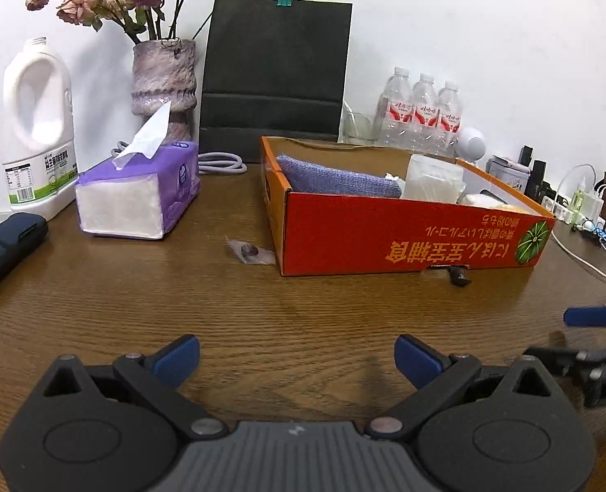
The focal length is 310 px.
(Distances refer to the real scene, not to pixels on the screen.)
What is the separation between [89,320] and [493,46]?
920mm

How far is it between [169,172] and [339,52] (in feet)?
1.29

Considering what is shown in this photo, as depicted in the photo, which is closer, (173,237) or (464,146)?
(173,237)

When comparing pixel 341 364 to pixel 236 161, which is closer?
pixel 341 364

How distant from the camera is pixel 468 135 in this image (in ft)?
1.99

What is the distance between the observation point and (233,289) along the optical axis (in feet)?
0.73

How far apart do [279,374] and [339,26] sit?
552 millimetres

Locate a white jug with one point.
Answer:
(38,126)

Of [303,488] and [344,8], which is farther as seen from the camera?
[344,8]

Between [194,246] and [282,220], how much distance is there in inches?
3.83

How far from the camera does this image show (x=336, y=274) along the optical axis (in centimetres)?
25.1

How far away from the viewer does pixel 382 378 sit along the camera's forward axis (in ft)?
0.54

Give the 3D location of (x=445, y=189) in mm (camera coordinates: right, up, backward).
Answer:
(159, 65, -316)

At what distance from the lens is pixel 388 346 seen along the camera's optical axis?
187 millimetres

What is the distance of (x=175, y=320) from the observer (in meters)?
0.19

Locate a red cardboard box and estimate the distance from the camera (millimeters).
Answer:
[381, 241], 240 millimeters

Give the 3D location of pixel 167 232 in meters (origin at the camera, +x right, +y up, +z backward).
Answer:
(-0.136, 0.015, -0.287)

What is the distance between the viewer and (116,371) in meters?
0.08

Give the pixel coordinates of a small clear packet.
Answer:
(250, 251)

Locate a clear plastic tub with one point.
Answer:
(435, 179)

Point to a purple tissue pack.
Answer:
[139,196]

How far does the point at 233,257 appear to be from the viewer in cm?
26.0

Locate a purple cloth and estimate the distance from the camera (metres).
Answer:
(336, 181), 0.223 metres
